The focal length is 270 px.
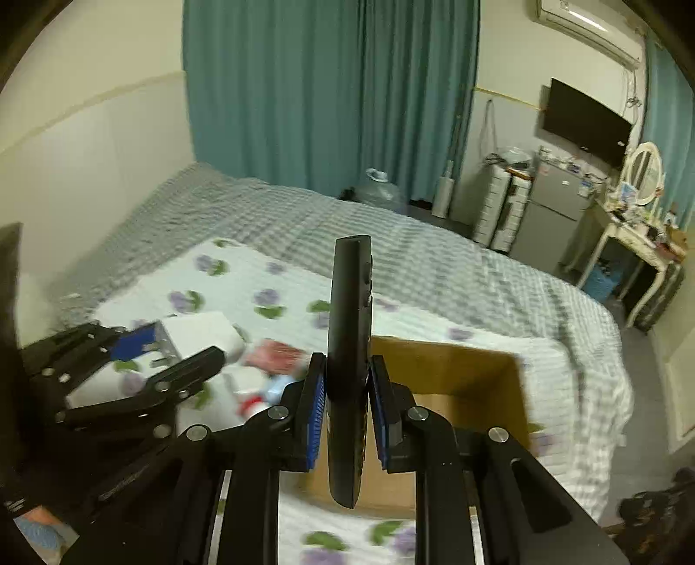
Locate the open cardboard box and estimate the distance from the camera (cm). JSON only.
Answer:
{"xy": [478, 370], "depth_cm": 30.2}

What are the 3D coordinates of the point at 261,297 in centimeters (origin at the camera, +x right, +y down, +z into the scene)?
(-15.7, 0.9, 47.3)

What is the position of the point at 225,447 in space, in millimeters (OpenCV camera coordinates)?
(-37, 47, 65)

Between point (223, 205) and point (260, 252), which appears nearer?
point (260, 252)

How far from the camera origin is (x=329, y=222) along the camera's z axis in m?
0.61

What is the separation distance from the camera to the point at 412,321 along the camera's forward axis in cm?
43.9

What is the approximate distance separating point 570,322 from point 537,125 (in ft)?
5.92

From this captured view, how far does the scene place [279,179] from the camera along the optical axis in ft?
4.88

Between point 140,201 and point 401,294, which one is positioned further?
point 140,201

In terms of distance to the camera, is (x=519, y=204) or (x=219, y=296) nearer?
(x=219, y=296)

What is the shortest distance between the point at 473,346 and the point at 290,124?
60.13 inches

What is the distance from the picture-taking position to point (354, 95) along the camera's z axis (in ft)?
5.78

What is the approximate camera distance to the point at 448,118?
1.68 metres

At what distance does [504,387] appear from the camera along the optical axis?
0.29 meters

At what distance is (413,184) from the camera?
2.17 metres

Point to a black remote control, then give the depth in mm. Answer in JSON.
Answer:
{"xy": [348, 347], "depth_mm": 104}

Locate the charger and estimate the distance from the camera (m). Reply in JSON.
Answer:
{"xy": [200, 334], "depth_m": 0.131}

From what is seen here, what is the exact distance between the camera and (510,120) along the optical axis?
138.8 centimetres

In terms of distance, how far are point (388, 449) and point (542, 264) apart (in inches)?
83.84

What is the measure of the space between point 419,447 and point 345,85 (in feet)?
7.30
